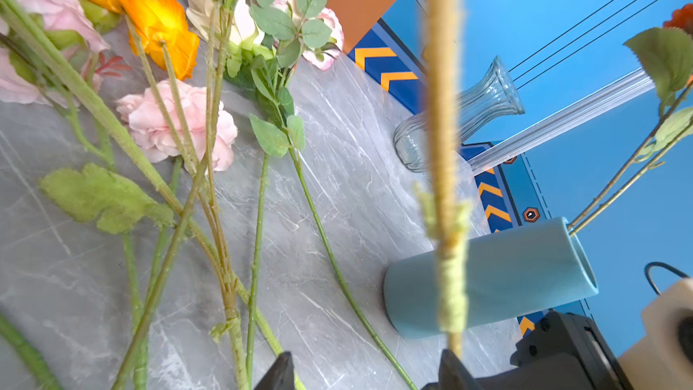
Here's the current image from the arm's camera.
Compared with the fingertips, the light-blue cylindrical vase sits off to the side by 153 mm to the right.
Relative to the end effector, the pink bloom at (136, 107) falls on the left.
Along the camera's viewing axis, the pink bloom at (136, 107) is 193 mm out.
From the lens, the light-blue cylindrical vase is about 251 mm away.
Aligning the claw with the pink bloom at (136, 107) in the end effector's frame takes 161 mm to the left and 63 mm up.
